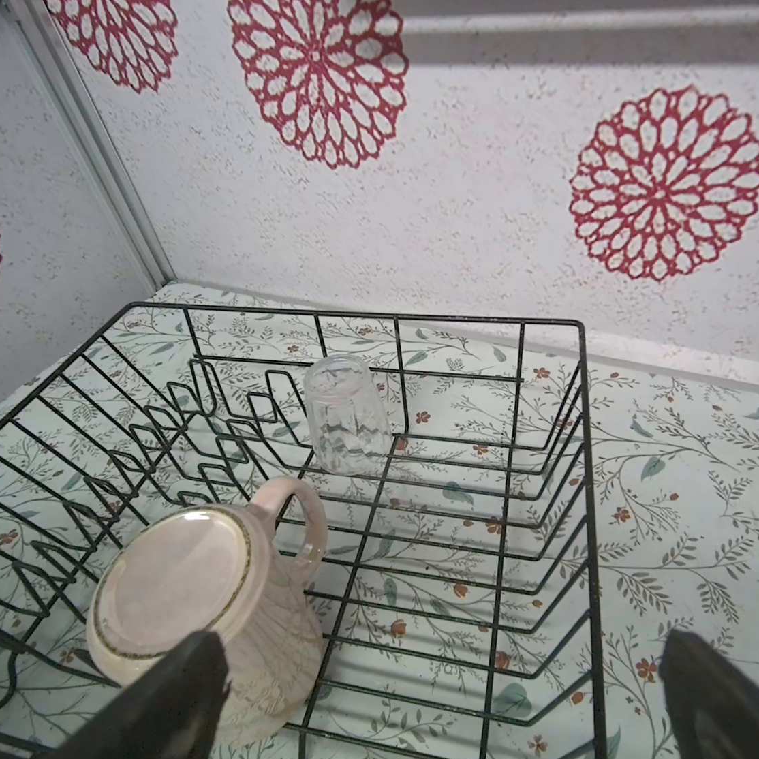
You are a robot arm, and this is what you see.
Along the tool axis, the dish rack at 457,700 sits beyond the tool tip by 0.125 meters.
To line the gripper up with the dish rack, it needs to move 0.010 meters to the right.
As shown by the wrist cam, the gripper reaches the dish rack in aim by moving down.
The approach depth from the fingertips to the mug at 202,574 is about 0.101 meters.
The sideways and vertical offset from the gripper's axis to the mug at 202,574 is 0.116 meters to the left and 0.084 meters down.
